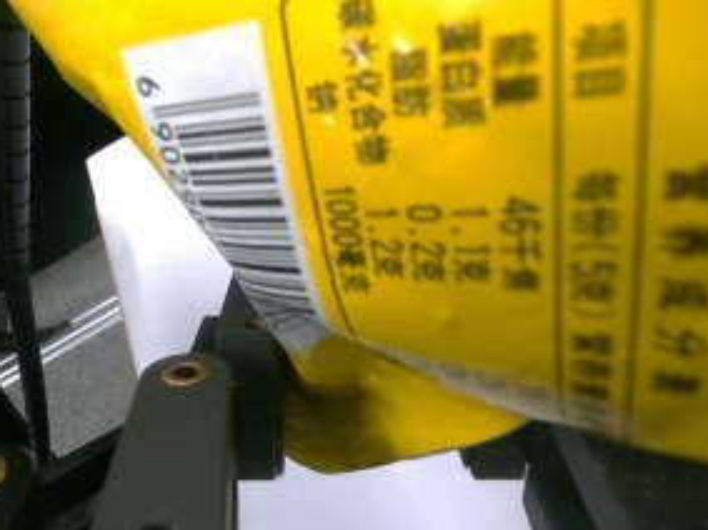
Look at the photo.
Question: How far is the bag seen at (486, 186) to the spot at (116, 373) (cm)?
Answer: Approximately 124.6 centimeters.

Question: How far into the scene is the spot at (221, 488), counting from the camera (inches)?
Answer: Approximately 2.1 inches.

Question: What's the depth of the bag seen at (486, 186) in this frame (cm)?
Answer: Approximately 5.5 centimeters.

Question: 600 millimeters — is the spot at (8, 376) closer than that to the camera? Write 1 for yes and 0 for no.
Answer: 0

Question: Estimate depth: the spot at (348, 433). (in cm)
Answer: Approximately 8.2 centimeters.

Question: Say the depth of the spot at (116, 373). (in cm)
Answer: Approximately 115.4 centimeters.

